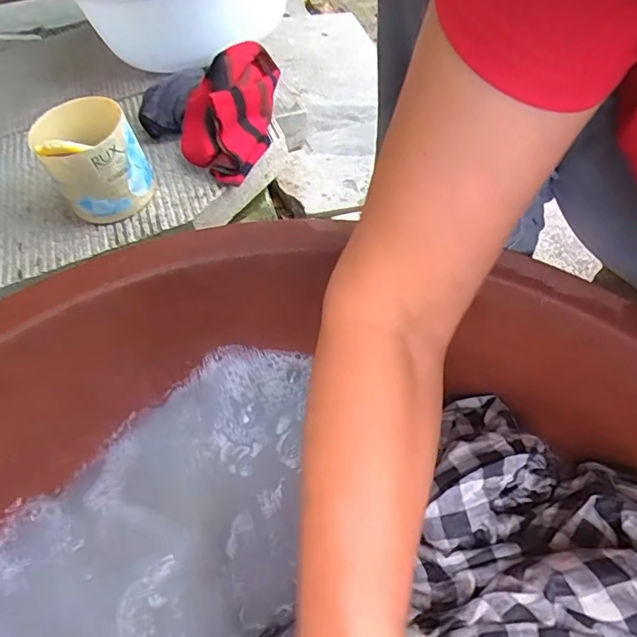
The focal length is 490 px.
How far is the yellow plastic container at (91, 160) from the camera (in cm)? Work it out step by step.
Edges: (62, 103), (123, 219)
Actual size ~ 14.8 cm
Size in pixels = sqrt((123 - 62)**2 + (219 - 103)**2) = 131 px
Depth = focal length * actual size / size in pixels = 490 * 14.8 / 131 = 55.4 cm
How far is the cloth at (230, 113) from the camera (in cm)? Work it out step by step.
Edges: (234, 44), (233, 186)
Actual size ~ 17.5 cm
Size in pixels = sqrt((234 - 233)**2 + (186 - 44)**2) = 142 px
Depth = focal length * actual size / size in pixels = 490 * 17.5 / 142 = 60.4 cm
